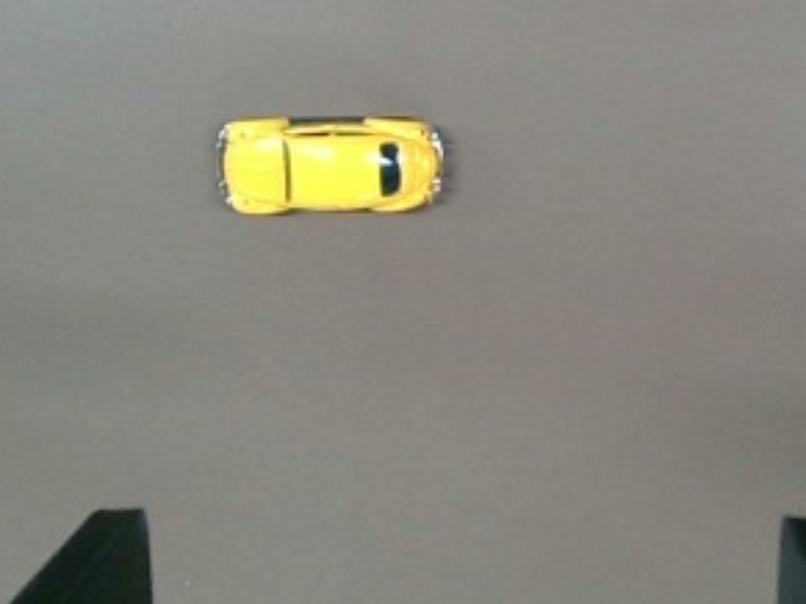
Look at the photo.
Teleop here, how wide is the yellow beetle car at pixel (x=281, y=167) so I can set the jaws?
Approx. 4.4 cm
